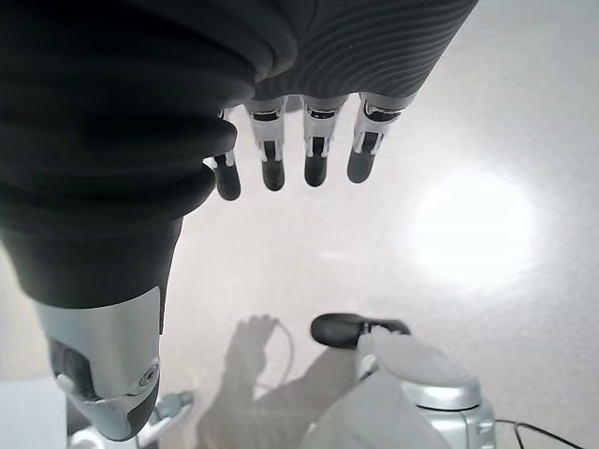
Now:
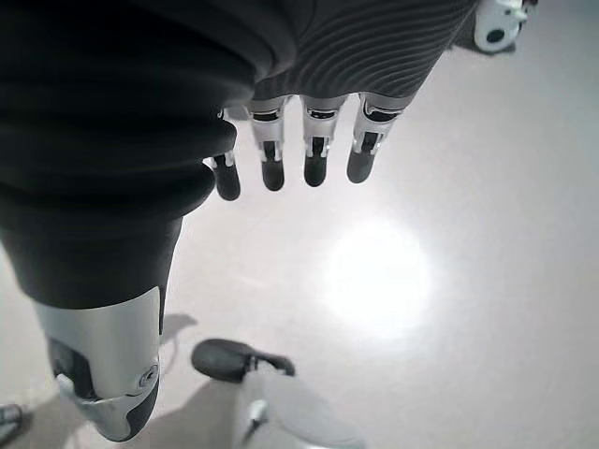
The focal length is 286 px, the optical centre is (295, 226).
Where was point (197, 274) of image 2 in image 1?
[295, 260]
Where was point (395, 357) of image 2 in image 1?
[517, 302]
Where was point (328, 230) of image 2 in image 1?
[410, 189]
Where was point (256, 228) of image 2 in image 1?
[337, 206]
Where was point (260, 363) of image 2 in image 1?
[374, 327]
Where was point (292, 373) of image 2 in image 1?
[407, 333]
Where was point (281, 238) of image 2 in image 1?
[363, 210]
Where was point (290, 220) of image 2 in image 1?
[367, 189]
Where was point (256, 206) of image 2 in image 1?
[331, 185]
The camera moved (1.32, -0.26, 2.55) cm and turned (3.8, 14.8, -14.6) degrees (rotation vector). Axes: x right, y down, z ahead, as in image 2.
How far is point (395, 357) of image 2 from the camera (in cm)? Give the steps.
Same point in image 1: (517, 302)
Lens distortion: small
Without the rotation = (517, 302) rotated by (-3.8, -14.8, 14.6) degrees = (397, 350)
Parallax in y = 350 - 357 = -7 px, too small to triangulate
Depth ~ 52.1 cm
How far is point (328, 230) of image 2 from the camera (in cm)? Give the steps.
Same point in image 1: (410, 189)
Lens distortion: small
Without the rotation = (410, 189) rotated by (-3.8, -14.8, 14.6) degrees = (334, 229)
Parallax in x = 334 - 328 = 6 px, too small to triangulate
Depth ~ 57.6 cm
